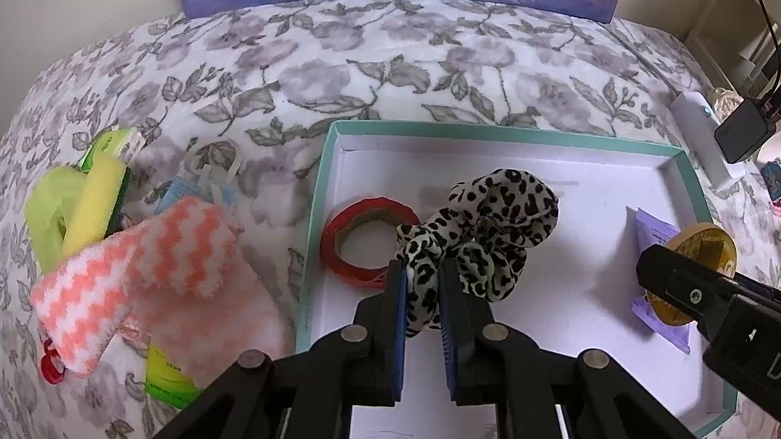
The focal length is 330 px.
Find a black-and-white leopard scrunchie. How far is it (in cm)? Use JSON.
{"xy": [498, 214], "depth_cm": 13.4}
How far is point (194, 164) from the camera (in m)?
0.220
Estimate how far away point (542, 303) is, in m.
0.183
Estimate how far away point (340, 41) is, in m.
0.300
